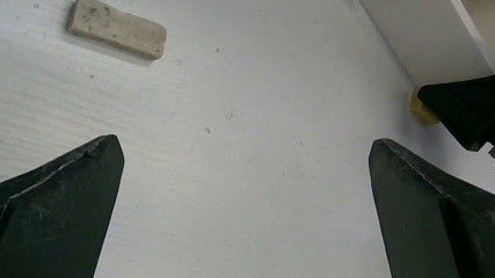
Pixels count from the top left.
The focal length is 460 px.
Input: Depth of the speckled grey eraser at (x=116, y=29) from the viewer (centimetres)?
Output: It's 25.7 centimetres away.
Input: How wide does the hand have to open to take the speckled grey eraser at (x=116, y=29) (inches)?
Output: Approximately 0.8 inches.
